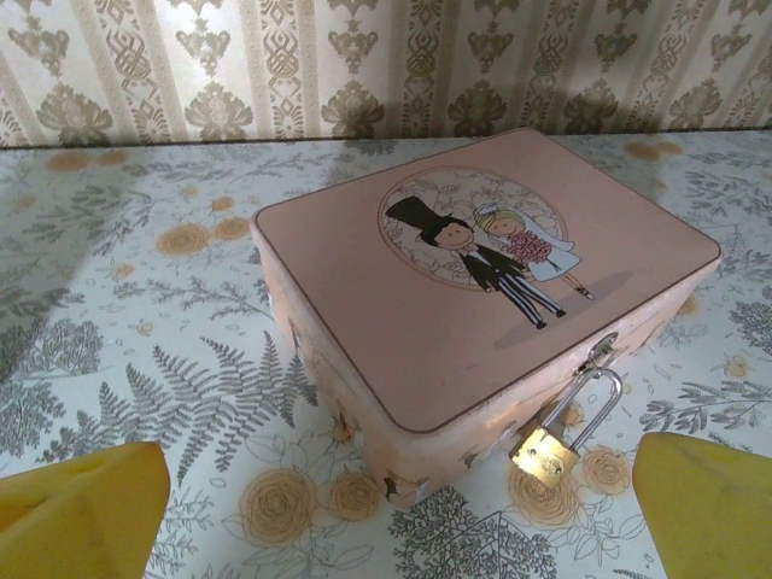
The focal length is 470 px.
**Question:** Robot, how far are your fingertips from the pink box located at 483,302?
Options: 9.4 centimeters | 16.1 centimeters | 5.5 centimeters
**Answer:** 16.1 centimeters

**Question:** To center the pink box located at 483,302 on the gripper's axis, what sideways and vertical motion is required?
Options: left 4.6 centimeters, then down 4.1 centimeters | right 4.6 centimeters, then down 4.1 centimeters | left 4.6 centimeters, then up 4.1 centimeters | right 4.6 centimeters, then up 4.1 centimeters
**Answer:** right 4.6 centimeters, then down 4.1 centimeters

